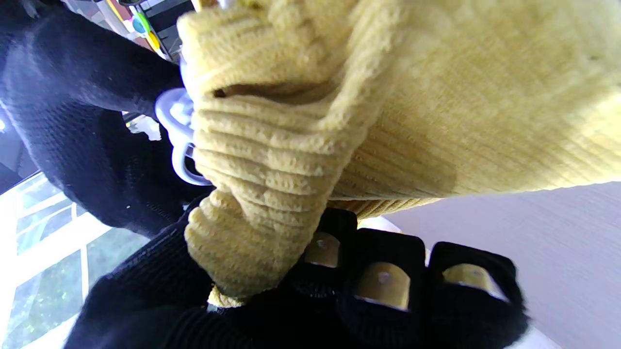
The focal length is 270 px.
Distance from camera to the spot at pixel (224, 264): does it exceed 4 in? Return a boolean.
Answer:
False
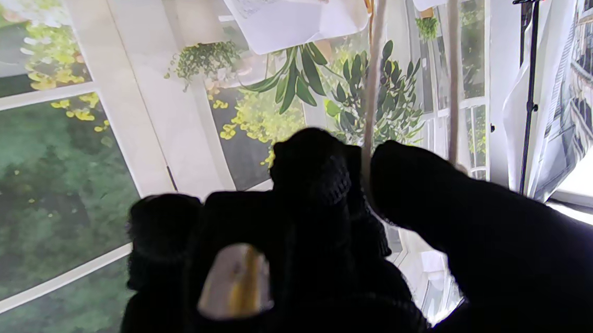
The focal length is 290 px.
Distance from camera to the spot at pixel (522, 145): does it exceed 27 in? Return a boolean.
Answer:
True
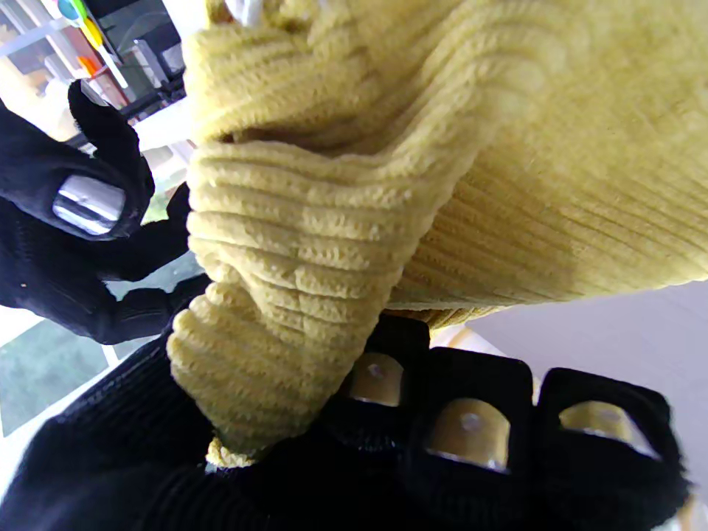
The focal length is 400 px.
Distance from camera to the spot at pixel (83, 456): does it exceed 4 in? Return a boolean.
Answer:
False
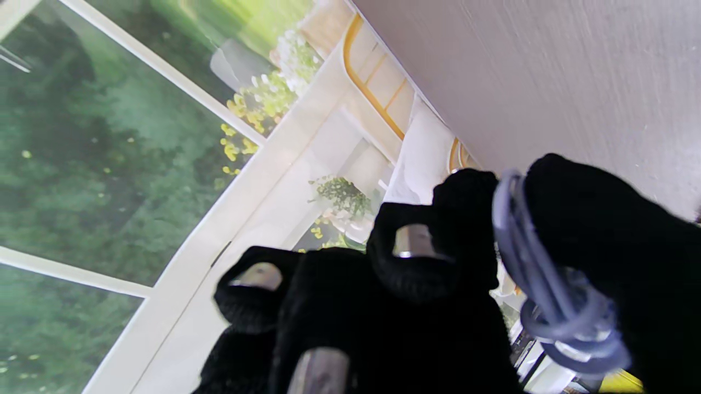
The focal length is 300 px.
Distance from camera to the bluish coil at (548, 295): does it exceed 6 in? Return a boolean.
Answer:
False
